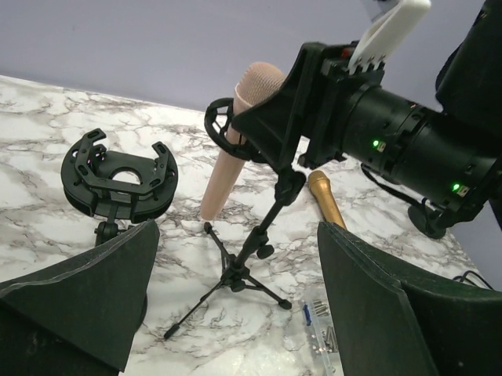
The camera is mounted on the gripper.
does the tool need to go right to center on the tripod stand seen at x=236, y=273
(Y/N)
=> N
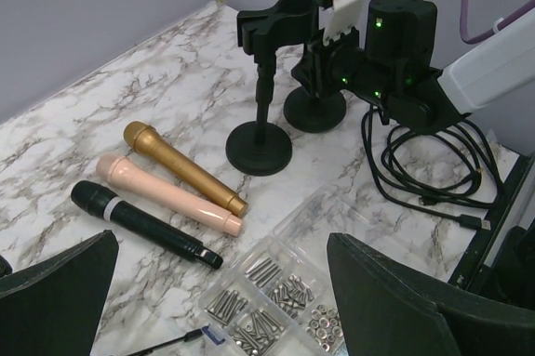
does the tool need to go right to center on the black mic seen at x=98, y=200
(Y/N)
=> N
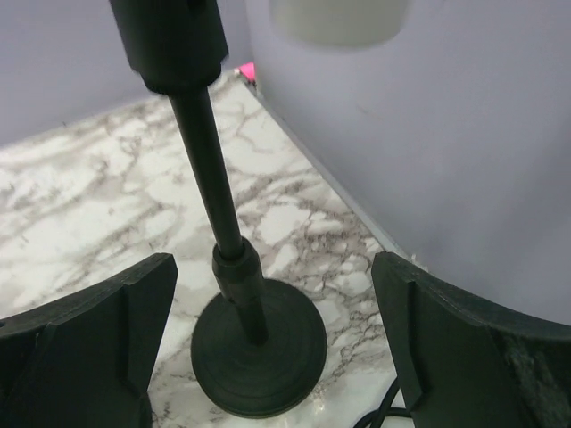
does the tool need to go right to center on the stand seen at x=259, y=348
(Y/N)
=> N
